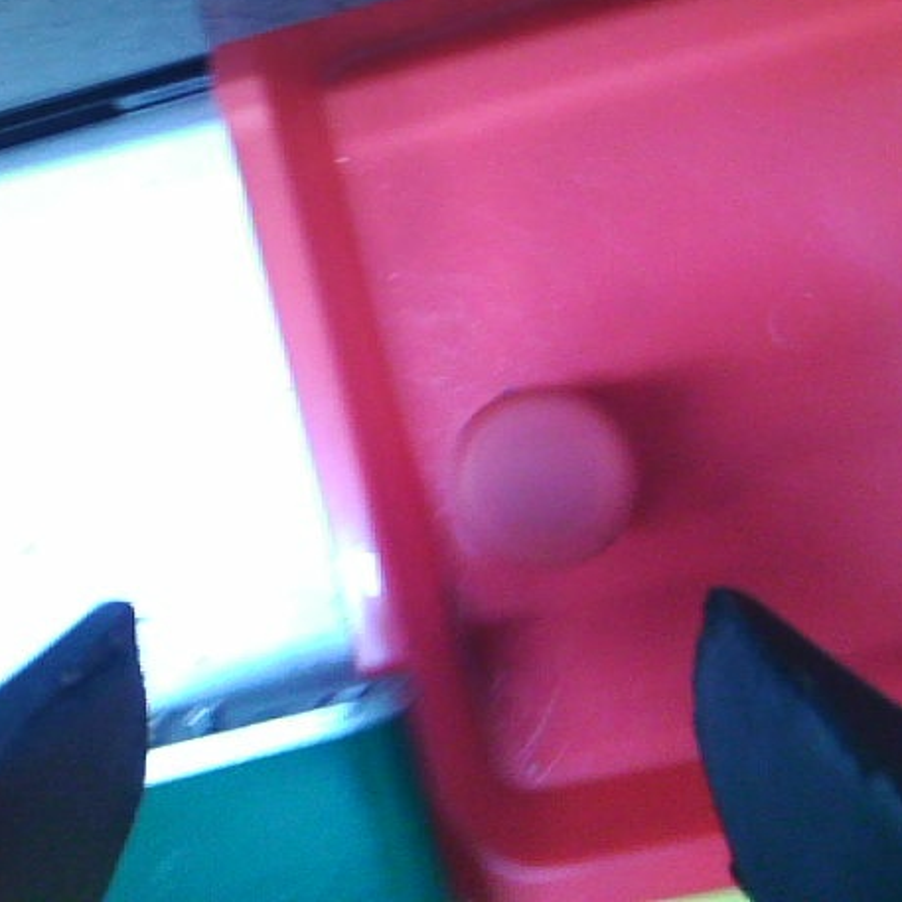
[INFO] the red button near (541, 476) width: 0.036 meters
[INFO] the red tray near (818, 212) z distance from camera: 0.265 meters
[INFO] the red button near (541, 476) depth: 0.194 meters
[INFO] the red button near (541, 476)–the red tray near (818, 212) distance: 0.128 meters
